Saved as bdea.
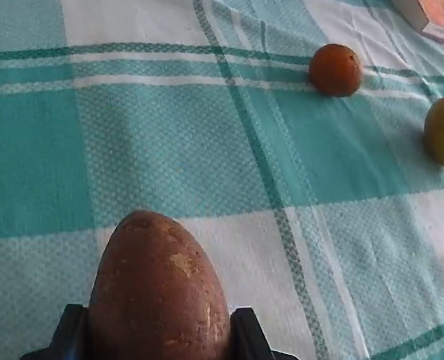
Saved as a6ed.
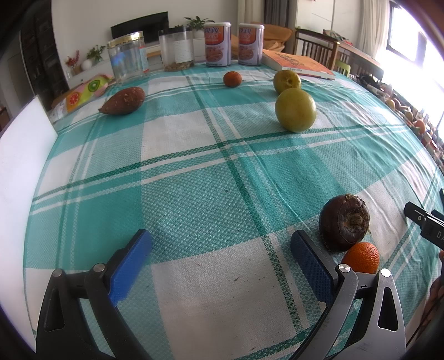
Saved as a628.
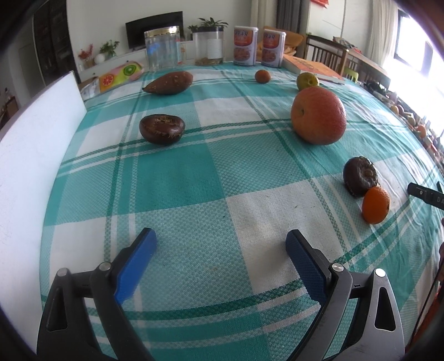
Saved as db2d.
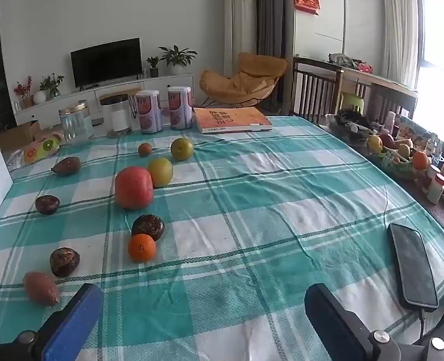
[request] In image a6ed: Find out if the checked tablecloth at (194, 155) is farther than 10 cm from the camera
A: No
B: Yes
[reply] B
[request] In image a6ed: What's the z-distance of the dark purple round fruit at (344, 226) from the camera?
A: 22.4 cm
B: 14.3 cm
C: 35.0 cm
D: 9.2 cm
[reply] D
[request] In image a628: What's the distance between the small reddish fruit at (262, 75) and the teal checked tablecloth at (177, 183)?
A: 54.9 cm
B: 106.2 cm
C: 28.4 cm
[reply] C
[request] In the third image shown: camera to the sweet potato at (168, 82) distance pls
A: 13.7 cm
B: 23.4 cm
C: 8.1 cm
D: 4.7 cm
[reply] B
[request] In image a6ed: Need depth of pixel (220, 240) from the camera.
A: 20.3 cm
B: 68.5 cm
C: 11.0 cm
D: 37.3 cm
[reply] C
